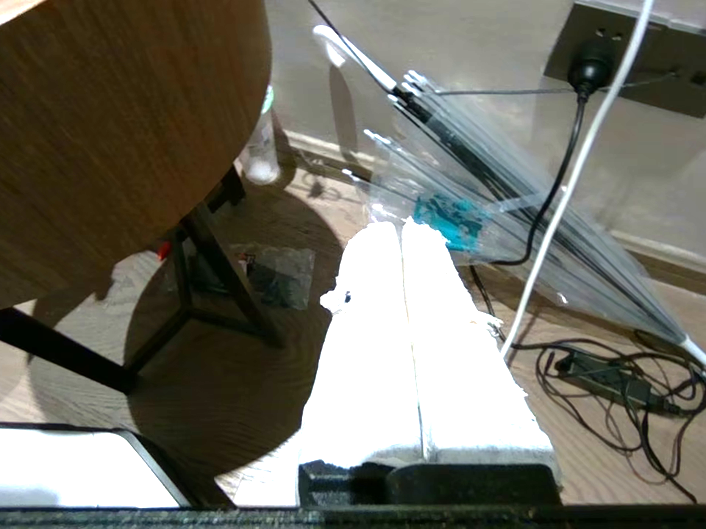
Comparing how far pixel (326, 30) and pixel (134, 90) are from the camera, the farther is pixel (326, 30).
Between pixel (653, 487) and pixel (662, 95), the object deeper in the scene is pixel (653, 487).
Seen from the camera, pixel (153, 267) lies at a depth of 0.784 meters.
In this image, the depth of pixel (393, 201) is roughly 0.638 meters.
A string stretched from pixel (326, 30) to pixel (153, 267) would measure 0.463 meters.
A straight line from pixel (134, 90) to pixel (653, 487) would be 0.767 meters long.
